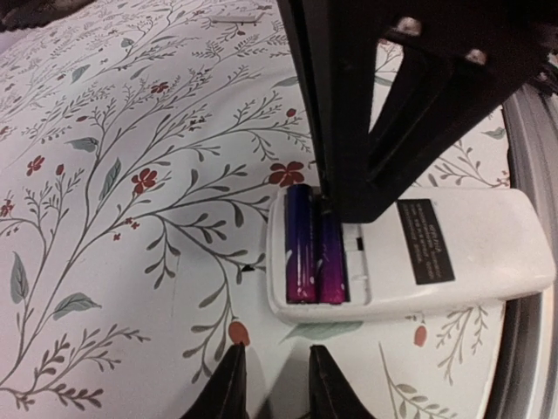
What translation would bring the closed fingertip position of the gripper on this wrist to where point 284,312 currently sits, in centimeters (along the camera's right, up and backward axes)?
(0.2, 1.6, -0.2)

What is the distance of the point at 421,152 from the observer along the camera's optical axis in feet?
0.258

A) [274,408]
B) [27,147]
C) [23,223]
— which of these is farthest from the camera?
[27,147]

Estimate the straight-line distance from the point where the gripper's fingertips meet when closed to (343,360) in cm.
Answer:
2.5

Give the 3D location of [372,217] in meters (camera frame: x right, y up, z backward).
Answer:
(0.032, -0.004, -0.096)

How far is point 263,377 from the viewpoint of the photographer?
0.093m

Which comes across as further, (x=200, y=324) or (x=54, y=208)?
(x=54, y=208)

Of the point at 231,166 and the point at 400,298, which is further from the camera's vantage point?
the point at 231,166

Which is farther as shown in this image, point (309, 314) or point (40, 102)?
point (40, 102)

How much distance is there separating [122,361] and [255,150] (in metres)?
0.118

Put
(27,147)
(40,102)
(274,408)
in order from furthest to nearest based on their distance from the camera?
(40,102)
(27,147)
(274,408)

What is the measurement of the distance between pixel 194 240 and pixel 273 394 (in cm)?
7.1

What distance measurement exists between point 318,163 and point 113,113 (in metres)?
0.159

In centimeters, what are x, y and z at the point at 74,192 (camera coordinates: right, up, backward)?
(-11.3, 0.7, -14.1)

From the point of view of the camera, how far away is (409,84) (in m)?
0.086

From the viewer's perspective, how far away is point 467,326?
0.100 meters

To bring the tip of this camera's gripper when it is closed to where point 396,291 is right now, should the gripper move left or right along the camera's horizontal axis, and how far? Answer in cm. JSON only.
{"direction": "right", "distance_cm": 4.1}

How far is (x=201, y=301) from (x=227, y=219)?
0.038 metres

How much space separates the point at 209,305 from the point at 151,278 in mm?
28

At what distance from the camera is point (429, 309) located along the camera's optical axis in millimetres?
94

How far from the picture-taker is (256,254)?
12.1 cm

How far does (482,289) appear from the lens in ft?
0.302

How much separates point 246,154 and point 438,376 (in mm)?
137

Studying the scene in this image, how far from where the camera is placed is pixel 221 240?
125 mm

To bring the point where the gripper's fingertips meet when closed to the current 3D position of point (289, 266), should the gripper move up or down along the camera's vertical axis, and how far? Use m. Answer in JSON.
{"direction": "up", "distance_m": 0.031}

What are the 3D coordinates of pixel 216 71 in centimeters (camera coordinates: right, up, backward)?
(-4.4, 9.9, -20.2)

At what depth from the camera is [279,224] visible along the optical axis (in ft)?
0.371
